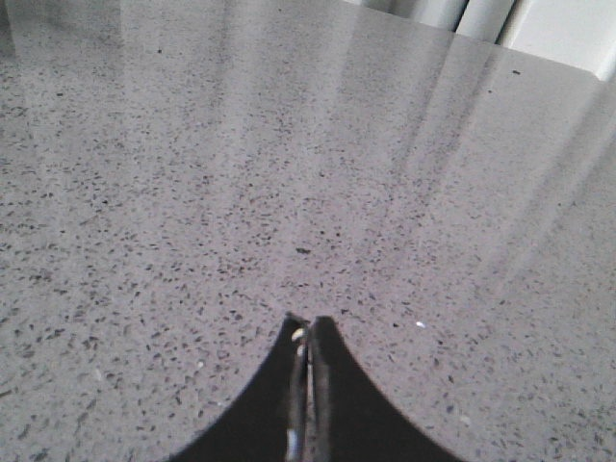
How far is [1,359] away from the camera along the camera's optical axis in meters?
0.137

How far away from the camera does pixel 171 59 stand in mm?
331

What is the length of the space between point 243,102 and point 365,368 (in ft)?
0.658

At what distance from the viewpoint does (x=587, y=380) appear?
0.185m

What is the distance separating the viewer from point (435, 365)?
0.173m

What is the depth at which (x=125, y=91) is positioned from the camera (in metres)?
0.279

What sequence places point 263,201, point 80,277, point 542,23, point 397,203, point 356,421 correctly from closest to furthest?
1. point 356,421
2. point 80,277
3. point 263,201
4. point 397,203
5. point 542,23

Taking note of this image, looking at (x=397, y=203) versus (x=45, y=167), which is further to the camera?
(x=397, y=203)

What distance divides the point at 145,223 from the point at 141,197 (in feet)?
0.059

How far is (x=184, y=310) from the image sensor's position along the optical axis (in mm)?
166

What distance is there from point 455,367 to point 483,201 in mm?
131

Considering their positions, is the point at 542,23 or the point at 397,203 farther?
the point at 542,23

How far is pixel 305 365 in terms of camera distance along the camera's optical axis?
9.1cm

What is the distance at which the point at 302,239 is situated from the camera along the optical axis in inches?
8.33

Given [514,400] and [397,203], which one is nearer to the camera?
[514,400]

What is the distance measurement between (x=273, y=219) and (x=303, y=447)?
13.7 centimetres

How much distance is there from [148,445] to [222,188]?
4.90 inches

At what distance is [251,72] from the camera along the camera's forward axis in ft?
1.140

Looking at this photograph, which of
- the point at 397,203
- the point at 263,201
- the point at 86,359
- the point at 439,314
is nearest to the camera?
the point at 86,359

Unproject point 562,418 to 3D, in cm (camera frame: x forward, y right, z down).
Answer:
(16.8, 8.8, 6.9)

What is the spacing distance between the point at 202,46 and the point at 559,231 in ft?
0.923

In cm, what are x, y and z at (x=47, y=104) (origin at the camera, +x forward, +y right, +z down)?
(24.8, -13.8, -6.1)

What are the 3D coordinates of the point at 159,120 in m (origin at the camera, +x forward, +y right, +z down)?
(0.262, -0.084, -0.056)
